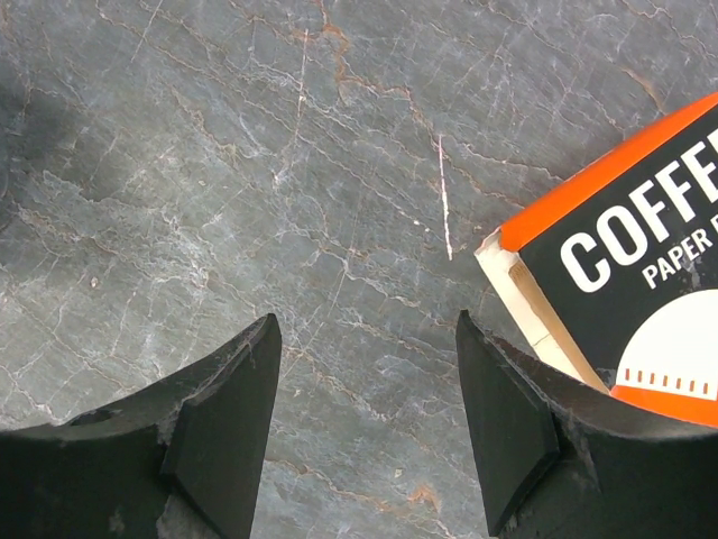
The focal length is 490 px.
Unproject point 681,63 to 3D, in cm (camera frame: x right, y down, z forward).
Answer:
(18.8, -12.0, 27.5)

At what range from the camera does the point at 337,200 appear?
0.260 meters

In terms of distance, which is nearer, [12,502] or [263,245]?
[12,502]

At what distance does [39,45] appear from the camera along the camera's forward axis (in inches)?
9.62

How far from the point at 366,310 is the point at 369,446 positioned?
2.96 inches

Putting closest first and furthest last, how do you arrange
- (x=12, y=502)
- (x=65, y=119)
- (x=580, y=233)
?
(x=12, y=502) → (x=580, y=233) → (x=65, y=119)

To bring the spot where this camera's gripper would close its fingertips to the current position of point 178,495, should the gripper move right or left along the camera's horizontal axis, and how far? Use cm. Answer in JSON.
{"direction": "left", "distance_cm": 3.0}

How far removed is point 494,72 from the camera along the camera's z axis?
265mm

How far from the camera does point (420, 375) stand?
10.54 inches

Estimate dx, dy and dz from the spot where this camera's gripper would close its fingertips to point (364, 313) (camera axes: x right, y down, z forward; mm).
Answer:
(0, 7, 114)

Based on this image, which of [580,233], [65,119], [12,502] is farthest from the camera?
[65,119]

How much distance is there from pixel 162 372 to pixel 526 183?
22.2cm

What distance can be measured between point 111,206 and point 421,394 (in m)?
0.191

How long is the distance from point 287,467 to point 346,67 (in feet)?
0.711

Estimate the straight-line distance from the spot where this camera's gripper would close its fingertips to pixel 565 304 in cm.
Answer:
10.9

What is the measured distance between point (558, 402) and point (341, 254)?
188 millimetres

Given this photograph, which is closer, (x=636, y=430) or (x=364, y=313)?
(x=636, y=430)

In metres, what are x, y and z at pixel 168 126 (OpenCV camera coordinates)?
(-0.097, -0.073, 0.251)

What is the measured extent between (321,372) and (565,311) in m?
0.128

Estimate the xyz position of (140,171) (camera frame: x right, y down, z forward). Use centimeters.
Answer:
(-11.1, -5.0, 25.1)

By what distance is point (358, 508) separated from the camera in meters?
0.267

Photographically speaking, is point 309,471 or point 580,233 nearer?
point 580,233

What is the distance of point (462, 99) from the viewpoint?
264 millimetres

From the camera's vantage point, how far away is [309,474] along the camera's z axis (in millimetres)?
264

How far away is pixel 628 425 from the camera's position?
0.067m

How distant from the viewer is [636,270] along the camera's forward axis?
0.216m

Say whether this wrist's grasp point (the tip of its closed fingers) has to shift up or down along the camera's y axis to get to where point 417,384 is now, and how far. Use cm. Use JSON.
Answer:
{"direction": "down", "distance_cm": 4.6}
